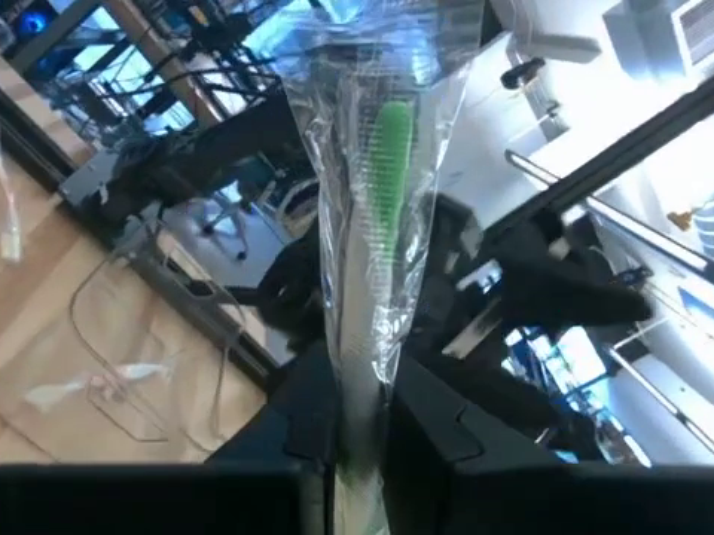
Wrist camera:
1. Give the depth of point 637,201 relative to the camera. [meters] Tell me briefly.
The camera sees point 637,201 at a depth of 3.554 m.
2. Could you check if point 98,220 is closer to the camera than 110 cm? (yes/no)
Yes
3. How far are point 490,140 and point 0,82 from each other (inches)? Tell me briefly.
Straight-line distance, point 490,140 to point 0,82: 163.3 in.
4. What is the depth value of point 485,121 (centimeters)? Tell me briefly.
Point 485,121 has a depth from the camera of 430.1 cm.
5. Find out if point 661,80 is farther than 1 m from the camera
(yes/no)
Yes
